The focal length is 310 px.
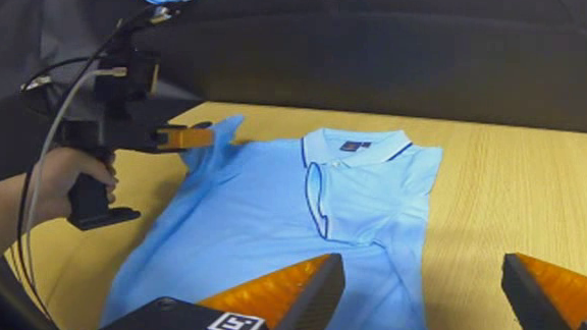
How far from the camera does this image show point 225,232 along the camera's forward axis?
385 mm

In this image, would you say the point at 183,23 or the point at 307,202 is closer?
the point at 307,202

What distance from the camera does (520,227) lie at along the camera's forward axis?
266 millimetres

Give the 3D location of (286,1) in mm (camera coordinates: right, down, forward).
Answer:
(-41, -303, 454)

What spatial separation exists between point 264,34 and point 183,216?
38.4cm

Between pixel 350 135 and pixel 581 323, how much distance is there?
0.50m

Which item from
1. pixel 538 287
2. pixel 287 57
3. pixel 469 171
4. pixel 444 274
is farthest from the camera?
pixel 287 57

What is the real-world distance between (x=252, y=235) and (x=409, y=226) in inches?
7.47

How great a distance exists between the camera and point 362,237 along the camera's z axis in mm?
323

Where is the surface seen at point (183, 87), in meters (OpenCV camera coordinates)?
(-0.343, -0.233, 0.815)

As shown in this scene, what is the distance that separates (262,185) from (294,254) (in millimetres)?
153

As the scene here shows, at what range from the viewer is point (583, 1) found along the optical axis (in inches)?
8.11

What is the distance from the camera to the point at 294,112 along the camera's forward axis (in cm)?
67.2

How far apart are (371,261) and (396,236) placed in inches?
1.74

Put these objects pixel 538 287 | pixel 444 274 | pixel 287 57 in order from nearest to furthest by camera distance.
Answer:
1. pixel 538 287
2. pixel 444 274
3. pixel 287 57

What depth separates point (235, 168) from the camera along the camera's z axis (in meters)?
0.51

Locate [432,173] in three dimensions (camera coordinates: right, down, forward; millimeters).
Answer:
(188, 14, 389)

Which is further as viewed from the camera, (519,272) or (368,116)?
(368,116)

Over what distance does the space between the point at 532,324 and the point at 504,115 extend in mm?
492

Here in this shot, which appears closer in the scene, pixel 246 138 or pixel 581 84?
pixel 581 84

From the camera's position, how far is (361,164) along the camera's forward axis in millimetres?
446

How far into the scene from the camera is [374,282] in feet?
0.90

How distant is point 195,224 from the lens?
41.3 centimetres
